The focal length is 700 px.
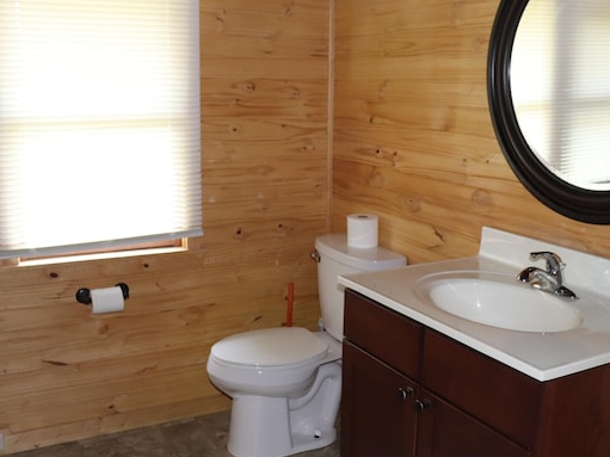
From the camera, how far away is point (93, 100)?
267 cm

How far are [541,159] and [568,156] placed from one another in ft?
0.30

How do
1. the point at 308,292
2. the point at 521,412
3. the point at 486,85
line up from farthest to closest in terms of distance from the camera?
the point at 308,292, the point at 486,85, the point at 521,412

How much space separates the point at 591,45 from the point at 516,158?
38 cm

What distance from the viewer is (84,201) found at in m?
2.72

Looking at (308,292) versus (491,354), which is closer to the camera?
(491,354)

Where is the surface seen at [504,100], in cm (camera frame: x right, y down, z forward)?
(62, -40, 215)

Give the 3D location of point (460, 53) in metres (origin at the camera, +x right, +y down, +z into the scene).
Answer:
(0.52, -0.59, 2.35)

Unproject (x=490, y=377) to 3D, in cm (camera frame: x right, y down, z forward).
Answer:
(43, 35, 161)

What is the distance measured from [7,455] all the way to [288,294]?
1317mm

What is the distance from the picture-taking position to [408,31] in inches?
103

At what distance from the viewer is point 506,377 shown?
156 cm

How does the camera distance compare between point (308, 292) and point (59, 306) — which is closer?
point (59, 306)

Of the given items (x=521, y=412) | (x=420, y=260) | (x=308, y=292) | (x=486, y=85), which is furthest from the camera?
(x=308, y=292)

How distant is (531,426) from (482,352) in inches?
7.7

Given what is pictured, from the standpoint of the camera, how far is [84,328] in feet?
9.31

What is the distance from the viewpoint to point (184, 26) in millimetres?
2781

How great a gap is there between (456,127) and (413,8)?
0.51 meters

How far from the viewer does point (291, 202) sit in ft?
10.4

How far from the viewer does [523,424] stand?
1535 millimetres

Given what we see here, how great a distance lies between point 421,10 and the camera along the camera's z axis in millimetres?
2527

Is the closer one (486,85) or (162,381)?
(486,85)

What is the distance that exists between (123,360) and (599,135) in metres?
2.04
